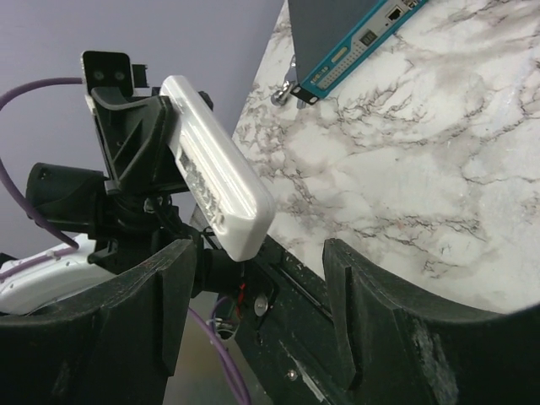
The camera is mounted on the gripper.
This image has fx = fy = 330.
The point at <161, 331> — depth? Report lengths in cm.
10.4 cm
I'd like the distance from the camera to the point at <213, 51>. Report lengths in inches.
26.5 in
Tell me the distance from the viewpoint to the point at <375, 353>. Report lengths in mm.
81 mm
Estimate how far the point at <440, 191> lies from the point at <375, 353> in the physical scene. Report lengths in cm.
24.2 cm
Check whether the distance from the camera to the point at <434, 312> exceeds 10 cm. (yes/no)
no
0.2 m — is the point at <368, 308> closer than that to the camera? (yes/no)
yes
